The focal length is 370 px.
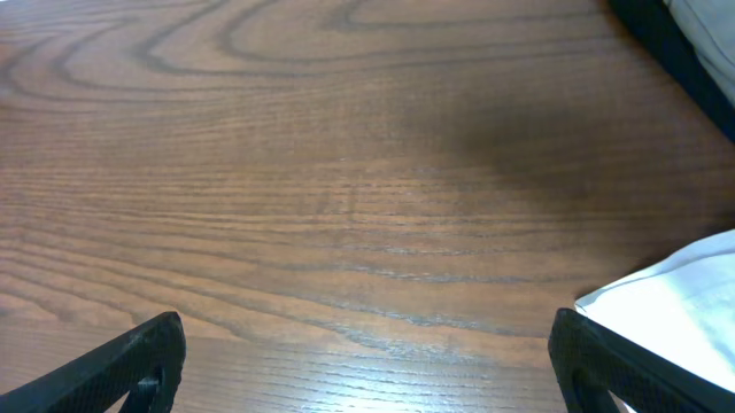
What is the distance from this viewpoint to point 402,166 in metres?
0.253

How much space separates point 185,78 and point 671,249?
14.71 inches

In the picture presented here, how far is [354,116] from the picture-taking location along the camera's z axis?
27.1 centimetres

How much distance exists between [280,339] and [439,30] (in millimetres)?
243

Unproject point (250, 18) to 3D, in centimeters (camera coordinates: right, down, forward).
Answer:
(-9.7, -16.0, 31.9)

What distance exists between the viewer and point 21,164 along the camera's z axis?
0.370m

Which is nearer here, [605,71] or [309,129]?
[605,71]

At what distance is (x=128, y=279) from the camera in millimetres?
302

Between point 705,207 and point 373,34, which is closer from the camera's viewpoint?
point 705,207

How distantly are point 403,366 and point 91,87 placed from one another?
1.267ft

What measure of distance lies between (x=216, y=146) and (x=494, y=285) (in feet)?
0.767

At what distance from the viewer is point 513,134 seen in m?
0.235

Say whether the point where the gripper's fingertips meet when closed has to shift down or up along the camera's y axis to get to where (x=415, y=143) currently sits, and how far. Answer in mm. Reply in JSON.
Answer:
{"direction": "up", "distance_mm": 76}

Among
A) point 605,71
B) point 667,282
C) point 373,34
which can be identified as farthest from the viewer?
point 373,34

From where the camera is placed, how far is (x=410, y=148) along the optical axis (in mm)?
254

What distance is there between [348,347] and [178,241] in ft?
0.527

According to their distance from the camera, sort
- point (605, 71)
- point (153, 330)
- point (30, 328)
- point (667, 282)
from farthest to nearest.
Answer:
point (30, 328), point (605, 71), point (667, 282), point (153, 330)

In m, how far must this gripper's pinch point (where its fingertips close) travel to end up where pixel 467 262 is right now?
0.148

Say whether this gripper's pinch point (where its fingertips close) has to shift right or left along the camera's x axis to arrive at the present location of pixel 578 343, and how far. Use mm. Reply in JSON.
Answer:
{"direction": "right", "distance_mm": 48}

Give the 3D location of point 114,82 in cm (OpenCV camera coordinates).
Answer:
(-24.0, -11.8, 35.4)

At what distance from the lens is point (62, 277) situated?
12.75 inches

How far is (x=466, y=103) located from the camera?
0.248 metres

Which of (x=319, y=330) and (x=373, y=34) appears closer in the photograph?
(x=319, y=330)

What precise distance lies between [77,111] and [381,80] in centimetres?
30.7

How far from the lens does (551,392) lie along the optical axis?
0.202 m

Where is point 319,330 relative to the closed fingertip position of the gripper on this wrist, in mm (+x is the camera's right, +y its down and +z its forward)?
(-29, 49, 152)

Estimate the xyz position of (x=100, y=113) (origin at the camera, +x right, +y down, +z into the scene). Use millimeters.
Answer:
(-251, -88, 351)
